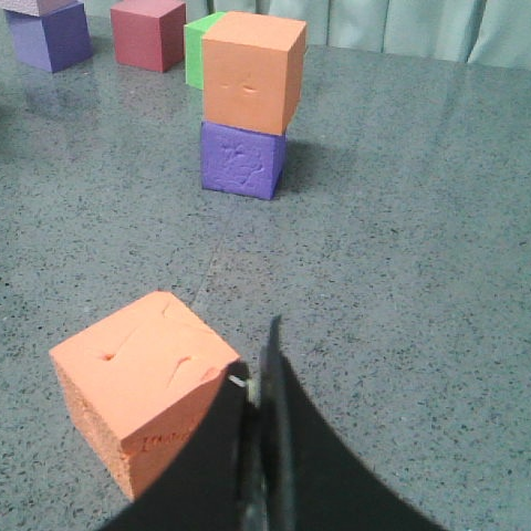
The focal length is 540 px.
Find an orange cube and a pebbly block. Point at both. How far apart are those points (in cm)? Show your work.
Orange cube: pixel (253, 52), depth ≈ 36.4 cm
Pebbly block: pixel (241, 160), depth ≈ 42.0 cm
Gap across the image ≈ 6.3 cm
Depth gap = 42.0 - 36.4 = 5.6 cm
Distance = sqrt(gap across the image^2 + depth gap^2) = sqrt(6.3^2 + 5.6^2) = 8.4 cm
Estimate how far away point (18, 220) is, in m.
0.406
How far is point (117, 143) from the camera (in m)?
0.495
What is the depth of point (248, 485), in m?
0.084
